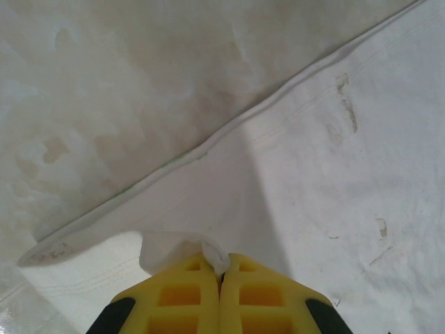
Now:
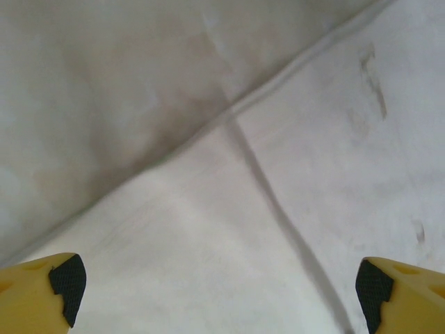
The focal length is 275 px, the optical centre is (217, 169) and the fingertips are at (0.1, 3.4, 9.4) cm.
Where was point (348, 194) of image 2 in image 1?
[325, 192]
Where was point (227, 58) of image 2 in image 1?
[249, 66]
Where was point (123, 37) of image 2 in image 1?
[173, 39]
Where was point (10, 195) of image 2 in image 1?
[76, 153]
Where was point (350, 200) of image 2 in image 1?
[327, 197]
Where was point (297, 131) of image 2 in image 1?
[288, 137]
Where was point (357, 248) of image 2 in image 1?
[331, 239]
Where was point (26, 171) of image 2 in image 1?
[89, 134]
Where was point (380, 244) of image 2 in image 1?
[350, 236]
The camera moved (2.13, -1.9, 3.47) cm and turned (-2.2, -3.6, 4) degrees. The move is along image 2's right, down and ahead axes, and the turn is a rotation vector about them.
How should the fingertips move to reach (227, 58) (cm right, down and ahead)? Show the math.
Same point in image 1: (249, 66)
Lens distortion: small
Corrected for the turn = (249, 66) rotated by (2.2, 3.6, -4) degrees = (259, 50)
Shift in x = 259 − 227 = 32 px
Pixels from centre = 259 − 217 = 42 px
Depth = (focal length × move right − pixels from centre × move ahead) ÷ shift = (275 × 2.13 − 42 × 3.47) ÷ 32 = (585.75 − 145.74) ÷ 32 = 440.01 ÷ 32 = 13.8 cm
Right of the camera = (x − centre x) × depth ÷ focal length = (227 − 217) × 13.8 ÷ 275 = 0.5 cm
Down from the camera = (y − centre y) × depth ÷ focal length = (58 − 169) × 13.8 ÷ 275 = -5.6 cm
From the fingertips = (right, down, depth) − fingertips = (0.5, -5.6, 13.8) − (0.1, 3.4, 9.4) = (0.4, -9.0, 4.4) cm
Between the fingers? no
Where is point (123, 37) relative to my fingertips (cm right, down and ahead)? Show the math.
Same point in image 1: (173, 39)
Lens distortion: small
Corrected for the turn = (173, 39) rotated by (2.2, 3.6, -4) degrees = (181, 30)
Shift in x = 181 − 123 = 58 px
Pixels from centre = 181 − 217 = -36 px
Depth = (focal length × move right − pixels from centre × move ahead) ÷ shift = (275 × 2.13 − (-36) × 3.47) ÷ 58 = (585.75 − (-124.92)) ÷ 58 = 710.67 ÷ 58 = 12.3 cm
Right of the camera = (x − centre x) × depth ÷ focal length = (123 − 217) × 12.3 ÷ 275 = -4.2 cm
Down from the camera = (y − centre y) × depth ÷ focal length = (37 − 169) × 12.3 ÷ 275 = -5.9 cm
From the fingertips = (right, down, depth) − fingertips = (-4.2, -5.9, 12.3) − (0.1, 3.4, 9.4) = (-4.3, -9.3, 2.9) cm
Between the fingers? no
